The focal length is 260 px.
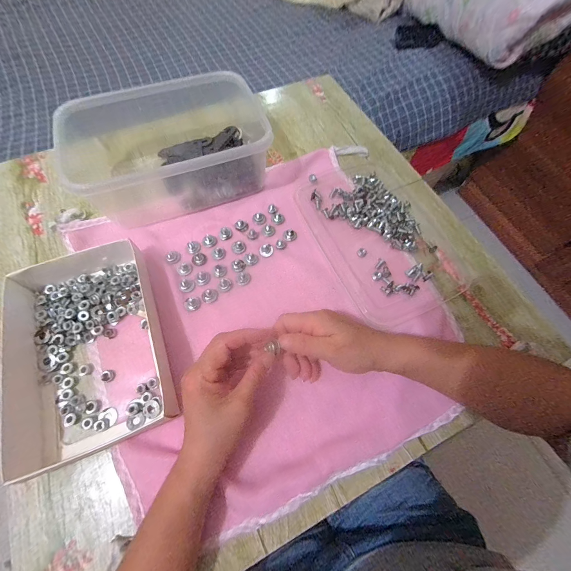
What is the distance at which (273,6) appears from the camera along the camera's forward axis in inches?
34.97

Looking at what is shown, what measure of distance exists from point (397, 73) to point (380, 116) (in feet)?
0.454

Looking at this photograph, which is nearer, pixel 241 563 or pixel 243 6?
pixel 241 563

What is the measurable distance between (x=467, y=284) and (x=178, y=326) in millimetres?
366

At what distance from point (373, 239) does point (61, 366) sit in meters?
0.401

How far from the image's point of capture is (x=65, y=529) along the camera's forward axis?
239mm

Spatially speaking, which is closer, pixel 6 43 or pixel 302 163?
pixel 302 163

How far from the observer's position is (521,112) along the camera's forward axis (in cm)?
103.3

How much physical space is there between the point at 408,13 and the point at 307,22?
0.306 m

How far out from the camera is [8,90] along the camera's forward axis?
0.647 meters

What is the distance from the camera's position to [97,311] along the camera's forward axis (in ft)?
1.023

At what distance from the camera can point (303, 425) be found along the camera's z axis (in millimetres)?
270

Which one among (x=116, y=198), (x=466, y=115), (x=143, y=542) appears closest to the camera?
(x=143, y=542)

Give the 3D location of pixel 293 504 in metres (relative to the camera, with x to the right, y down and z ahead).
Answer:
(0.008, 0.197, 0.238)

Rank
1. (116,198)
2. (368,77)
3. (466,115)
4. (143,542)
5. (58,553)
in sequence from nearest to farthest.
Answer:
1. (143,542)
2. (58,553)
3. (116,198)
4. (368,77)
5. (466,115)

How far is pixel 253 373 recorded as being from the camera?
24.0 centimetres

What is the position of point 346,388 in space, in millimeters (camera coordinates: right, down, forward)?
(65, 111, 286)

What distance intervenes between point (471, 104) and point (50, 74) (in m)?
1.166

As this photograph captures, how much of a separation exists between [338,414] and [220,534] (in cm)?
14.8

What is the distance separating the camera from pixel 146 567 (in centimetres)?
19.2

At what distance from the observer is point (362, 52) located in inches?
30.77

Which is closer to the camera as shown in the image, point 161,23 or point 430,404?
point 430,404

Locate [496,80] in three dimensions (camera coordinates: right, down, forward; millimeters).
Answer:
(628, -613, 790)
